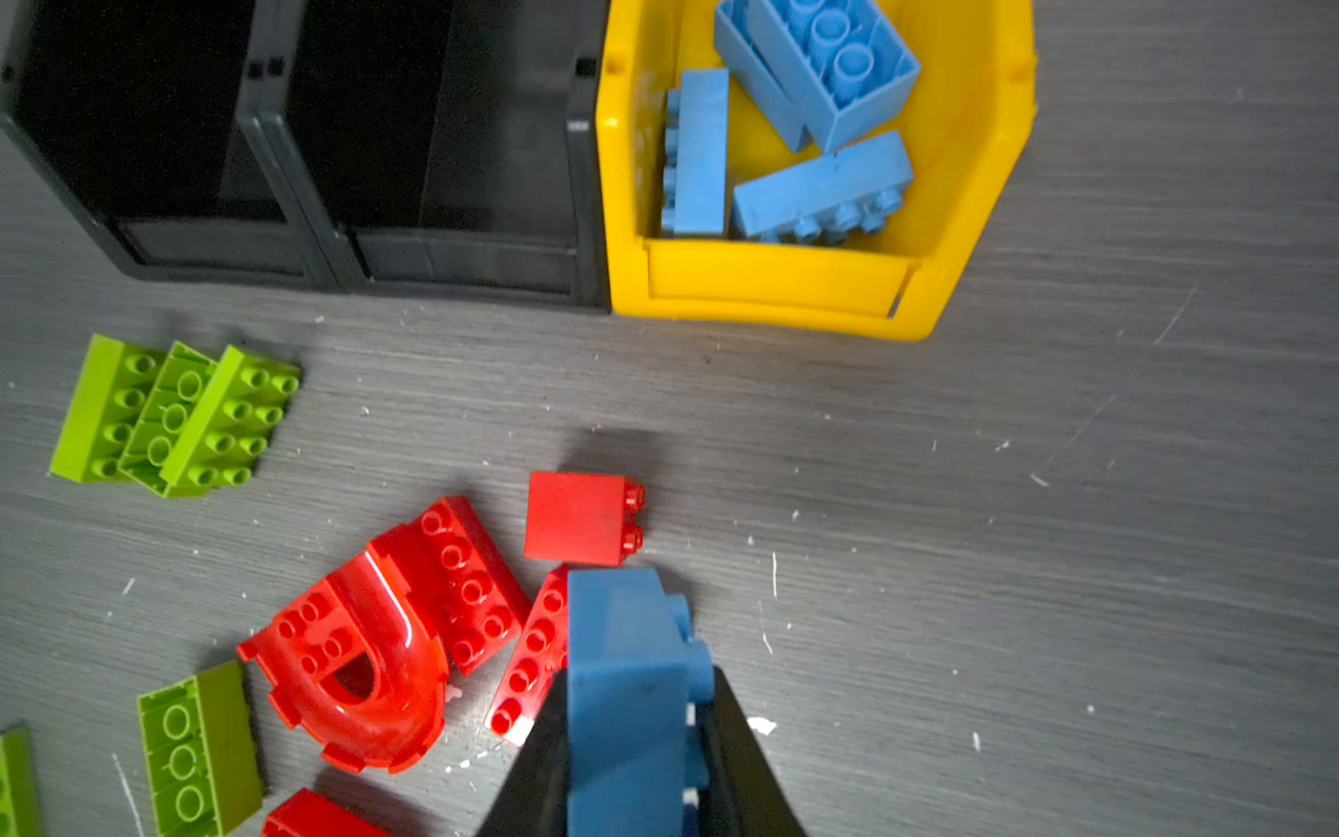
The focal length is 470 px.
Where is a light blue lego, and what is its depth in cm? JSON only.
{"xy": [639, 667], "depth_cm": 7.7}
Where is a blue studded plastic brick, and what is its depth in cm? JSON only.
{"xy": [834, 196], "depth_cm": 17.6}
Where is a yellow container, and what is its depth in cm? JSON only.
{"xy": [872, 286], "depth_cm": 16.4}
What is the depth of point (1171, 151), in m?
0.193
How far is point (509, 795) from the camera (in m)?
0.063
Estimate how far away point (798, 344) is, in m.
0.205
